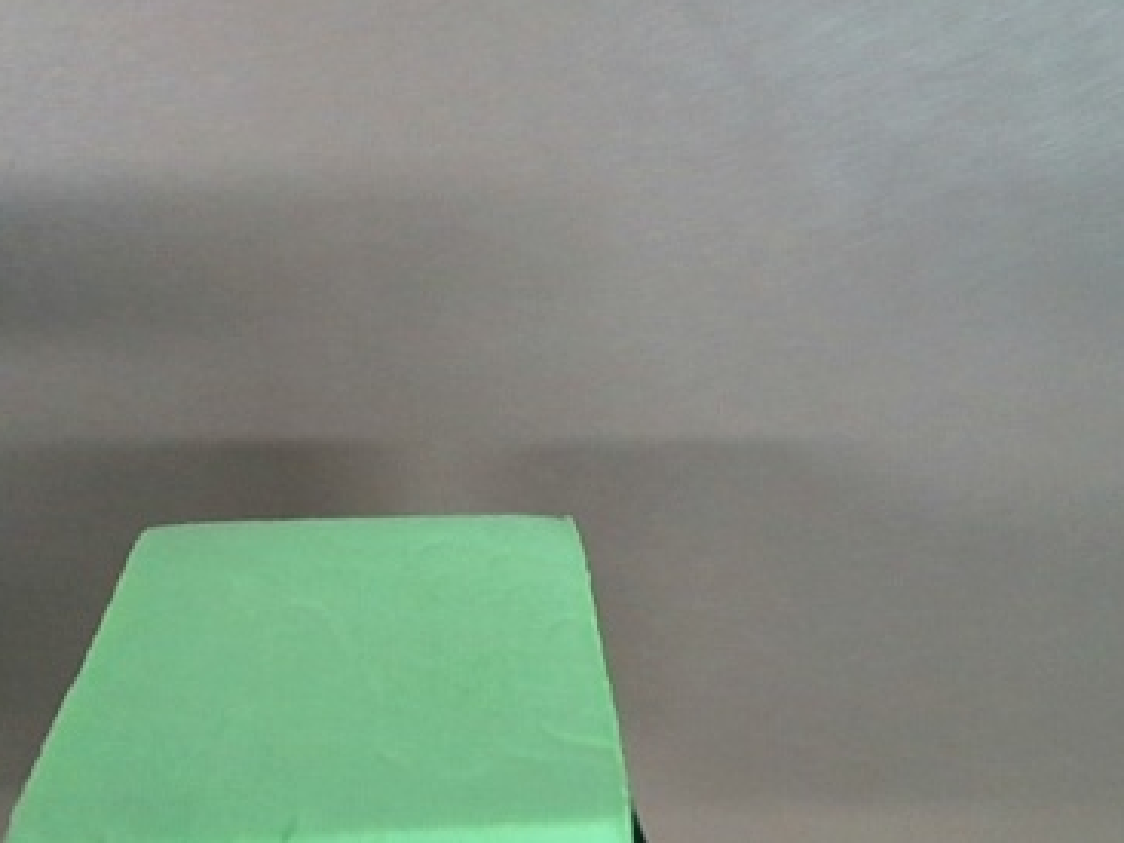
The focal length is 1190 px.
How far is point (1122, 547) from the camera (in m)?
0.234
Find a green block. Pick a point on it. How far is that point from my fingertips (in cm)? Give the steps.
Where the fingertips would meet: at (348, 801), depth ~ 16.4 cm
Green block: at (320, 841), depth ~ 10.7 cm
Forward = object depth - fingertip depth = 10.7 - 16.4 = -5.7 cm
Right of the fingertips ~ 0.1 cm
Down from the fingertips ~ -1.7 cm
Distance = sqrt(forward**2 + right**2 + down**2) = sqrt((-5.7)**2 + 0.1**2 + (-1.7)**2) = 5.9 cm
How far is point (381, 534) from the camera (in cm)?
15.9
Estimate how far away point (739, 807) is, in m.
0.251
